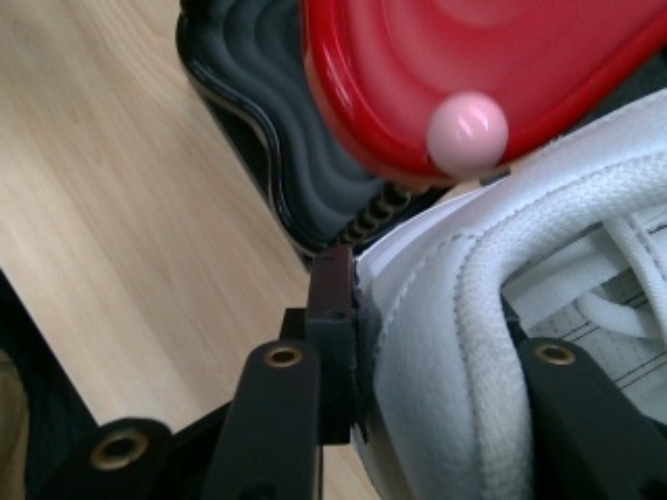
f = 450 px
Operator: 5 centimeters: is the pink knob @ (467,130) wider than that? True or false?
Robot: False.
